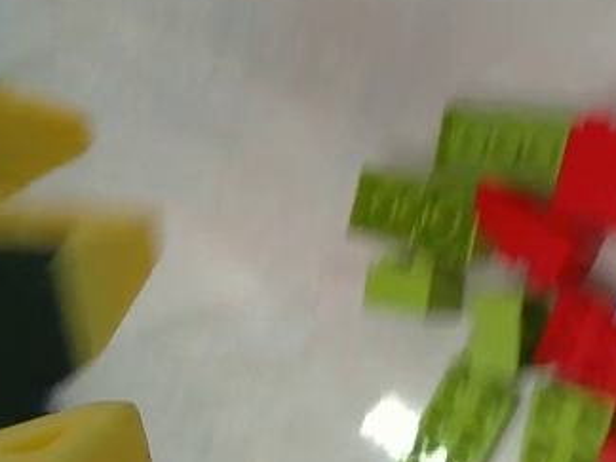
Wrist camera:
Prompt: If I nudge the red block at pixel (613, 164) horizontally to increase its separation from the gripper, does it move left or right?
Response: right

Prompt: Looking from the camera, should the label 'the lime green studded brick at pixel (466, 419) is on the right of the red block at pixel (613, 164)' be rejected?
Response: yes

